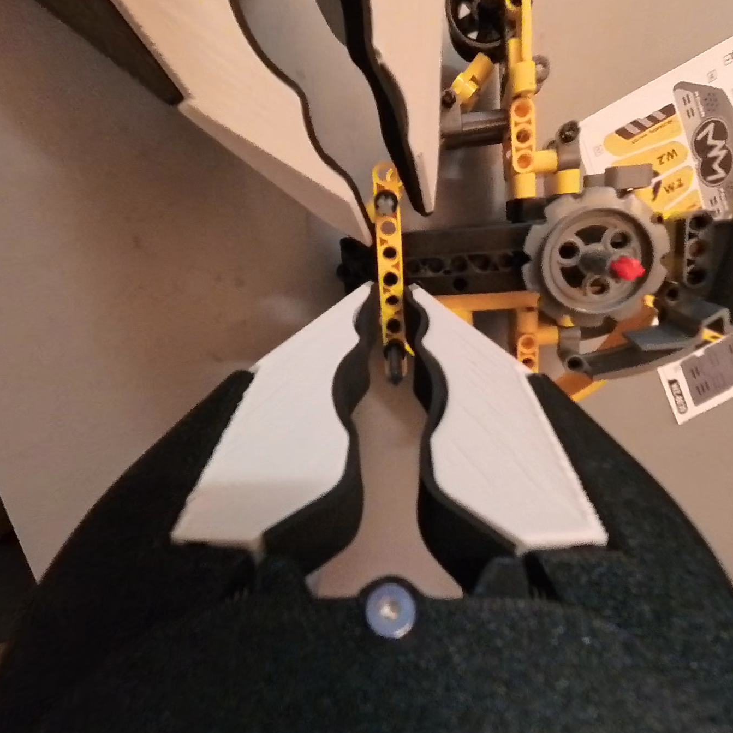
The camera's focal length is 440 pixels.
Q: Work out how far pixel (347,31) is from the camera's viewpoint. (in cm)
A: Pixel (347,31) sits 10.5 centimeters from the camera.
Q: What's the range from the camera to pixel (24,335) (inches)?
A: From where the picture was taken, pixel (24,335) is about 8.9 inches away.
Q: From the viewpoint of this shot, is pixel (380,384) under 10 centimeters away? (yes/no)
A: No.
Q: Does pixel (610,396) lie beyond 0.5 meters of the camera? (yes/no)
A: No.
